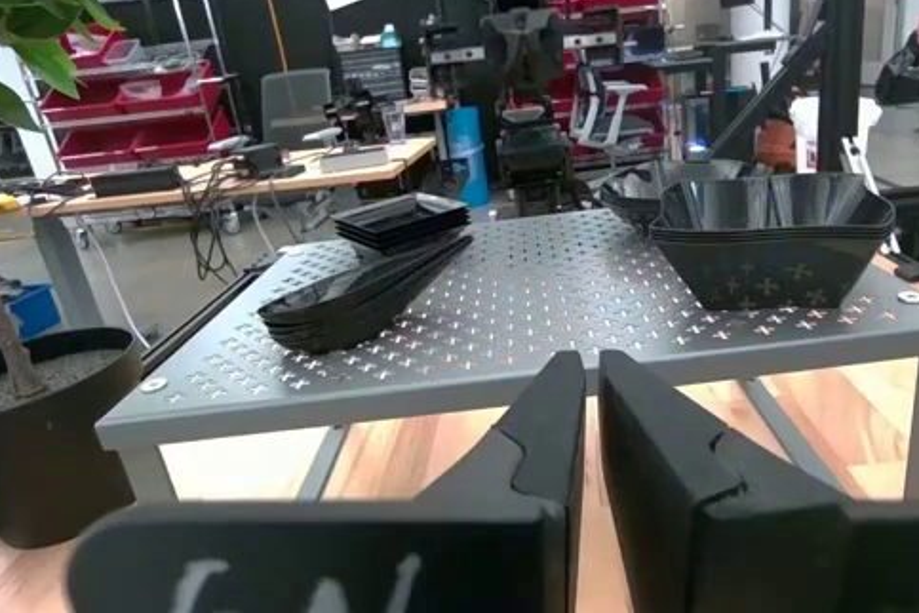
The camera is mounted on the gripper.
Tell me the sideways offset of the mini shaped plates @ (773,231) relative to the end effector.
3.0 in right.
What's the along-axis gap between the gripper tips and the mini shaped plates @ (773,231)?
Looks like 4.7 in.
